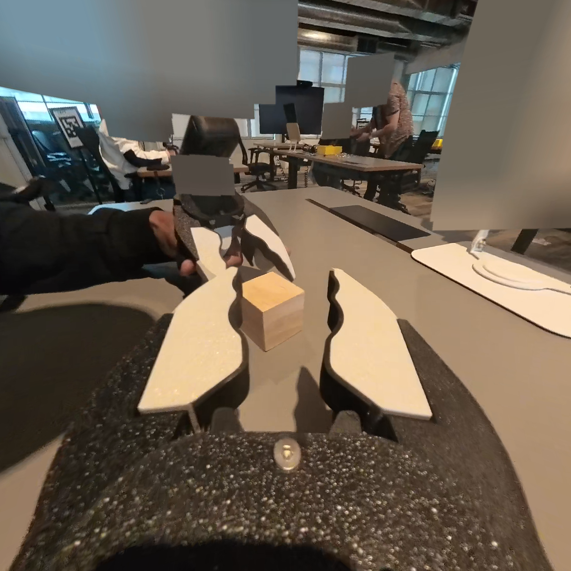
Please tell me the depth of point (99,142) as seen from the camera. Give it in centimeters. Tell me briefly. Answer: About 192.6 centimeters from the camera.
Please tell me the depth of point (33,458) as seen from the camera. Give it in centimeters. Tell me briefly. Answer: About 15.5 centimeters from the camera.
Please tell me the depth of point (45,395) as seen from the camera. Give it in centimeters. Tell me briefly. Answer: About 19.3 centimeters from the camera.
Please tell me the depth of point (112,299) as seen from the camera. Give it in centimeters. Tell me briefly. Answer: About 30.1 centimeters from the camera.
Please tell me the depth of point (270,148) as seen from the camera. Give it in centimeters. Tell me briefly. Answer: About 422.9 centimeters from the camera.
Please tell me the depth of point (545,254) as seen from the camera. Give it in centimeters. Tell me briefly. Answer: About 226.0 centimeters from the camera.
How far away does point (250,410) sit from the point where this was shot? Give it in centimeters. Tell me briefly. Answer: About 18.3 centimeters from the camera.
